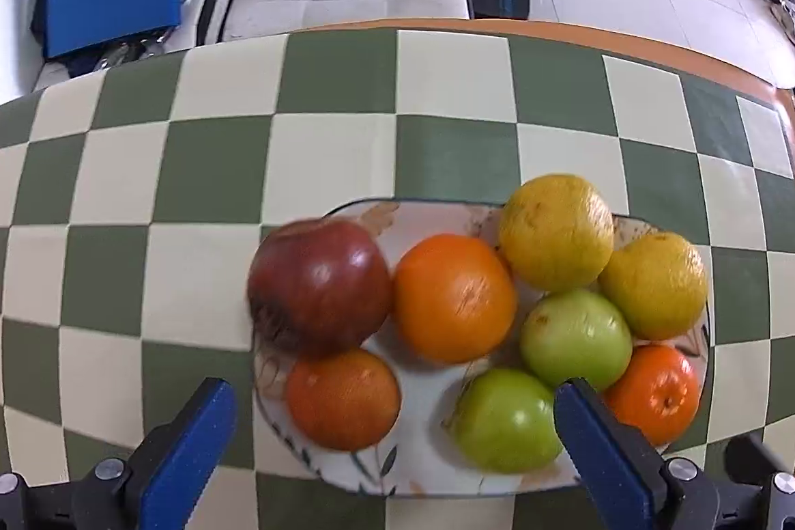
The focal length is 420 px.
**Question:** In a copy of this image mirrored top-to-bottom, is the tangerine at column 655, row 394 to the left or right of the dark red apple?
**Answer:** right

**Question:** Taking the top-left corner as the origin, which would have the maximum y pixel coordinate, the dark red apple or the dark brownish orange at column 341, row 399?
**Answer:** the dark brownish orange

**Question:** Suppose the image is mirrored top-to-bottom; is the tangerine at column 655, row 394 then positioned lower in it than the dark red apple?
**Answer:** no

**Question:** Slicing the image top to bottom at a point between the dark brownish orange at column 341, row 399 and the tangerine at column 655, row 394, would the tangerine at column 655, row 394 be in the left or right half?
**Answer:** right

